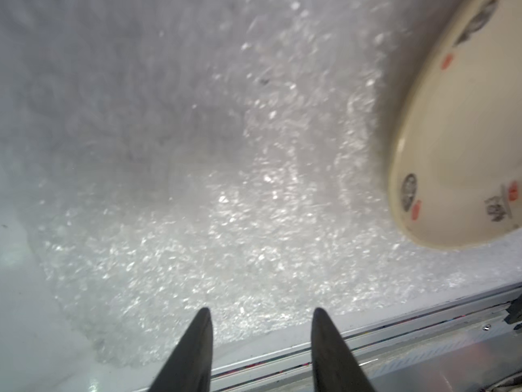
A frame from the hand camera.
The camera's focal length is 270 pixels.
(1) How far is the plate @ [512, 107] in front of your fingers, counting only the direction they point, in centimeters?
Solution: Roughly 7.4 centimeters ahead of the tips.
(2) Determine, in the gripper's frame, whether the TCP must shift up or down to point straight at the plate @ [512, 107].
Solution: You'd move up.
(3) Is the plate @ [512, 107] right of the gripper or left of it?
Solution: Confirmed: right.
